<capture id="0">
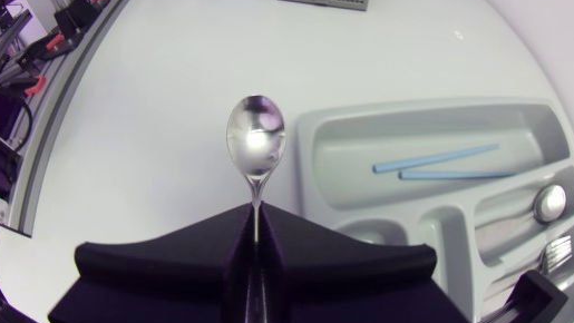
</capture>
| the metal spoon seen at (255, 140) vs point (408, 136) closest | the metal spoon seen at (255, 140) |
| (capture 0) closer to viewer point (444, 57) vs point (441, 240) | point (441, 240) |
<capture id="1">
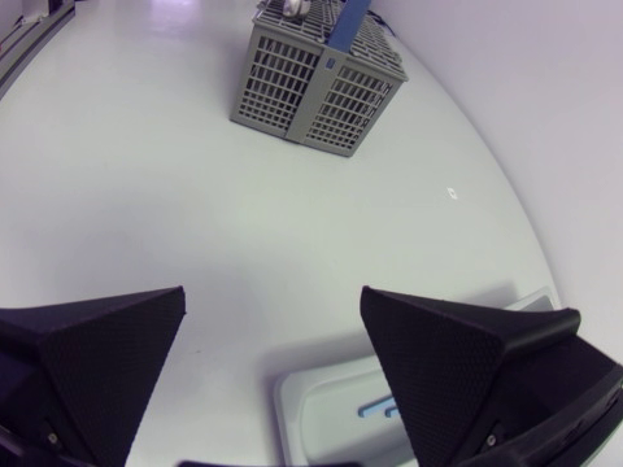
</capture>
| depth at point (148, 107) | 10.1 inches |
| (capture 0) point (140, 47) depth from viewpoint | 11.7 inches |
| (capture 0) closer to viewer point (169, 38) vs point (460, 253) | point (460, 253) |
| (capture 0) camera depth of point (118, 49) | 11.8 inches |
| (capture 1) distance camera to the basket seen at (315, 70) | 9.0 inches |
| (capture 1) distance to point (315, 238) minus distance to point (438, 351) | 7.6 inches |
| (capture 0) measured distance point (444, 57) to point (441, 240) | 10.0 inches |
